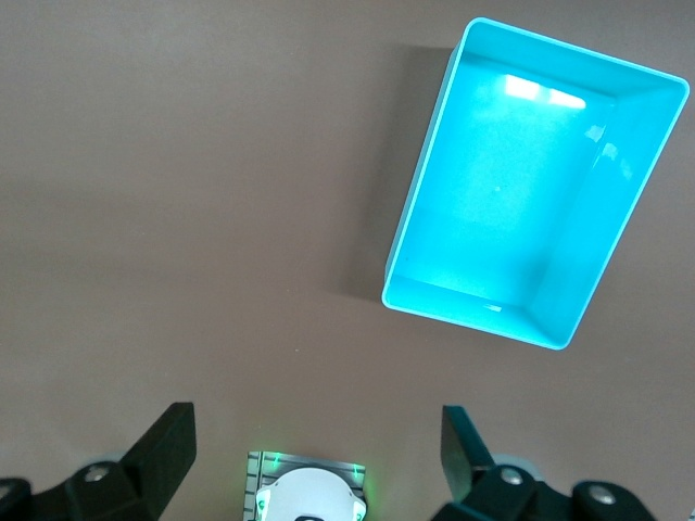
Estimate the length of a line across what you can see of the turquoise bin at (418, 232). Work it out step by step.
True size ≈ 32.0 cm
Edges: (490, 332), (578, 47)
Size in pixels = √((578 − 490)² + (332 − 47)²) = 298 px
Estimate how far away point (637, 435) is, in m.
0.670
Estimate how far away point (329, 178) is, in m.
0.555
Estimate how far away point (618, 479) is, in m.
0.696
